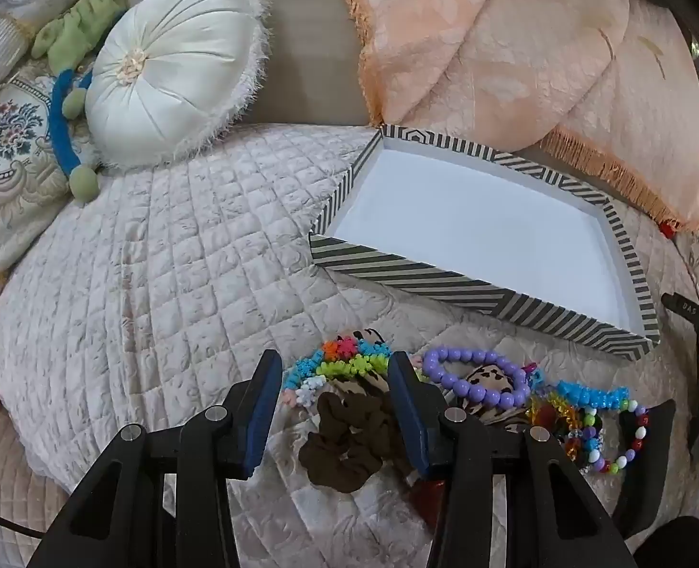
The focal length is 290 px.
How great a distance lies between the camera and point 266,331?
19.9 centimetres

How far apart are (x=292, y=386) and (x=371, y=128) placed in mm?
415

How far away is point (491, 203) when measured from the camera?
291 millimetres

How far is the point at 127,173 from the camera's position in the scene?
367mm

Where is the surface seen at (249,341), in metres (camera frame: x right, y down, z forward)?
(-0.069, 0.040, 0.193)

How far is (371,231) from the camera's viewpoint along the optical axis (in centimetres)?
26.0

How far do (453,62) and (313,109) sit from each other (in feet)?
0.84

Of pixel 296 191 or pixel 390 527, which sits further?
pixel 296 191

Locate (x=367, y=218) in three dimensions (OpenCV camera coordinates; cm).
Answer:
(1.7, -6.1, 27.1)

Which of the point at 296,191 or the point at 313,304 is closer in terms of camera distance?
the point at 313,304

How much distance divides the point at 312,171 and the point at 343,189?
100 mm

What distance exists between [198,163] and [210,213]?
14.3cm

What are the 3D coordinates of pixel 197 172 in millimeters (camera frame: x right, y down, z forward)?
(-204, -153, 343)

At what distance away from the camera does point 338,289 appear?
225 mm

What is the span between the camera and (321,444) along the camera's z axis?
132 millimetres

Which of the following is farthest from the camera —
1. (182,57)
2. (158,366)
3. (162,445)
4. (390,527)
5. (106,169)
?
(106,169)

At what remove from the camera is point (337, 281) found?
229 mm

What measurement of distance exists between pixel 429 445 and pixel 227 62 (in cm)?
45.8

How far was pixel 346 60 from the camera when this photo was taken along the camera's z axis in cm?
37.6

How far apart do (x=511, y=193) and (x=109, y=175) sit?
0.64 m

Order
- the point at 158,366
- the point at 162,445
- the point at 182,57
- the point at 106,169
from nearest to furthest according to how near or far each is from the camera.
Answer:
the point at 162,445, the point at 158,366, the point at 182,57, the point at 106,169

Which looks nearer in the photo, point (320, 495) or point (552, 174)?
point (320, 495)

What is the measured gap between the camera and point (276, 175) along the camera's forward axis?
1.081ft
